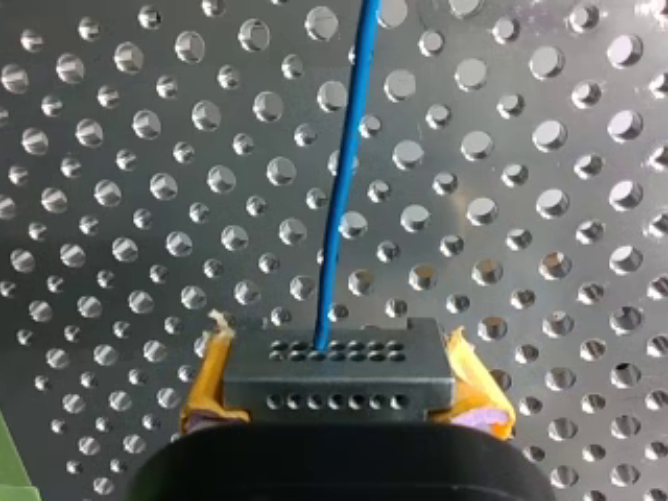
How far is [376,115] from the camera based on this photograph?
0.612ft

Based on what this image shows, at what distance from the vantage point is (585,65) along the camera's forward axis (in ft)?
0.57

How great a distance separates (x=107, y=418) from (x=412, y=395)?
0.593 ft

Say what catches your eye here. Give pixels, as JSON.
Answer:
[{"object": "blue cable", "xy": [341, 197]}]

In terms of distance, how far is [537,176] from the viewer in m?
0.19

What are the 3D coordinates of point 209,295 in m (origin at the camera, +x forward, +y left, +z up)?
(0.218, 0.043, -0.016)

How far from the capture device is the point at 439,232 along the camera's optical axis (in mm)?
197

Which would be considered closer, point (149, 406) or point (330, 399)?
point (330, 399)

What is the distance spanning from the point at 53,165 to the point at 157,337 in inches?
2.70

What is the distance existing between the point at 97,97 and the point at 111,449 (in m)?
0.14

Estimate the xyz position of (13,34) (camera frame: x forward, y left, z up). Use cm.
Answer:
(19.5, 9.9, 6.6)

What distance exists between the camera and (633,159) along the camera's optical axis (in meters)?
0.18

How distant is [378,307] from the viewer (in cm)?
21.0

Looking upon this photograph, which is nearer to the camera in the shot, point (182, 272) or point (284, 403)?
point (284, 403)

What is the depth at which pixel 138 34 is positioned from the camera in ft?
0.62

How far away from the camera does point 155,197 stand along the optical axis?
0.21m

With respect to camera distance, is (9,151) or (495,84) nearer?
(495,84)

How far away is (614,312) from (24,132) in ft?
0.65
